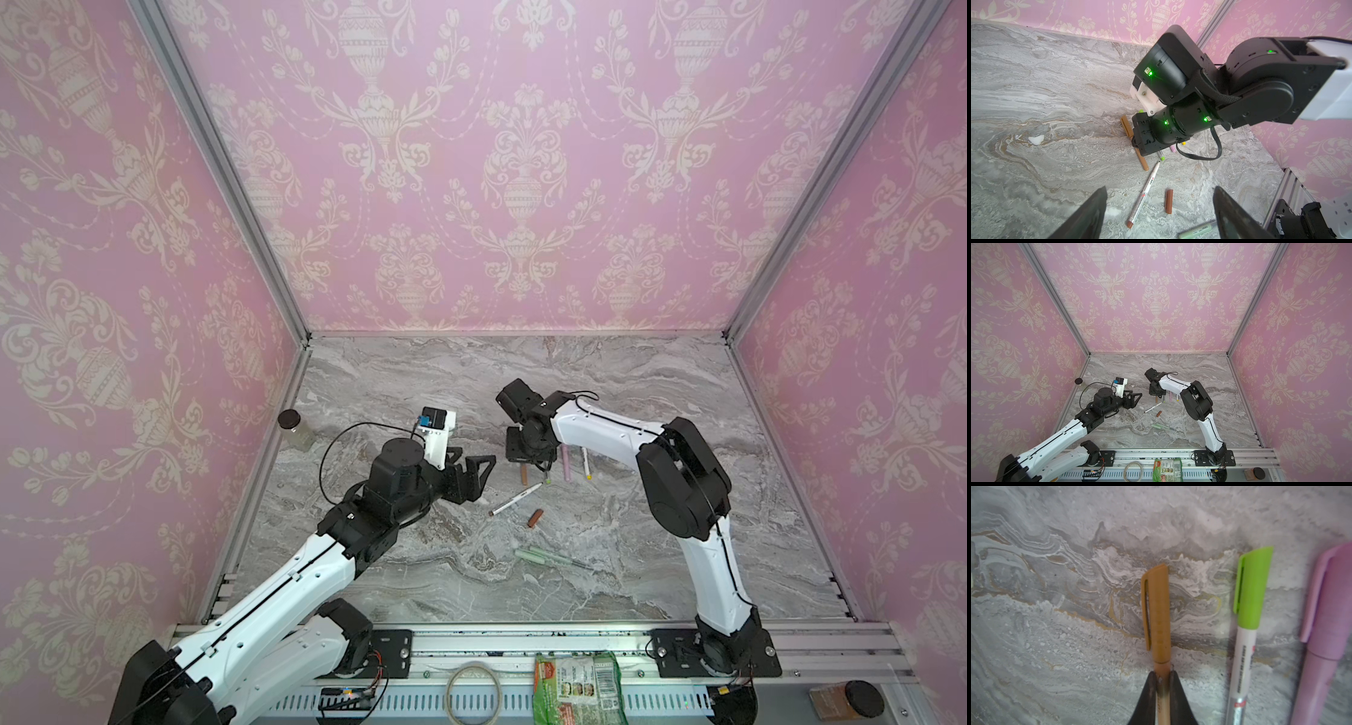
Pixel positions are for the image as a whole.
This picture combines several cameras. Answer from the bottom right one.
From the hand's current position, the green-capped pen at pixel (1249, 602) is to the right.
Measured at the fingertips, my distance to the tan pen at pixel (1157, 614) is 0.05 m.
